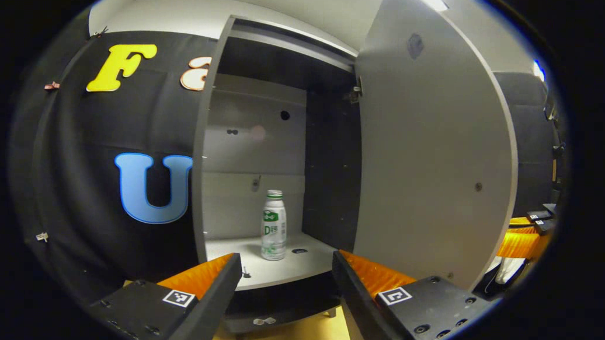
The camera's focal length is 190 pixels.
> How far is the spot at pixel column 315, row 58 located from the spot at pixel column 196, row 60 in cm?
Roughly 59.7 cm in a straight line.
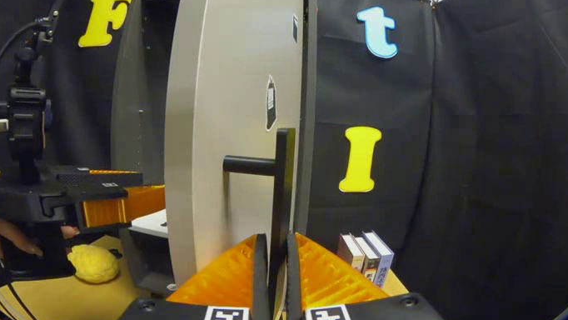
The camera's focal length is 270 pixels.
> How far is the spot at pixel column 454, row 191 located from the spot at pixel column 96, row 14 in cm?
Roughly 157.4 cm in a straight line.
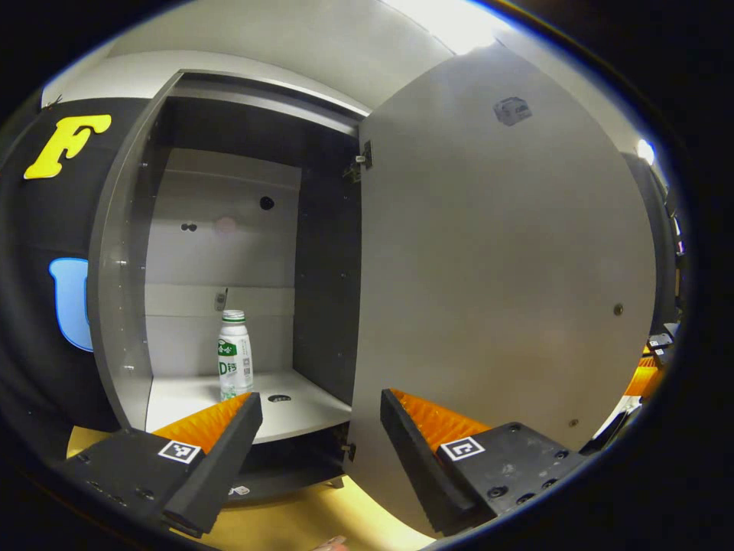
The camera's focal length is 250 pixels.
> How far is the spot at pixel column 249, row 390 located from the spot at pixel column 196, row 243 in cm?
Roughly 36.7 cm in a straight line.
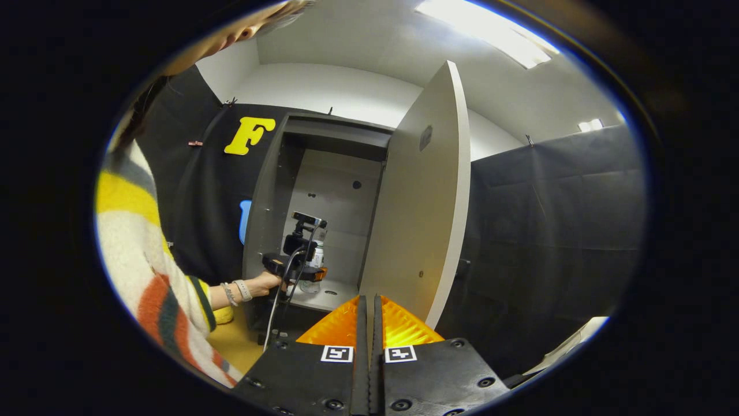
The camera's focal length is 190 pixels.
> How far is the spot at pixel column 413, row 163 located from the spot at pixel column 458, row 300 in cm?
Roughly 94.2 cm in a straight line.
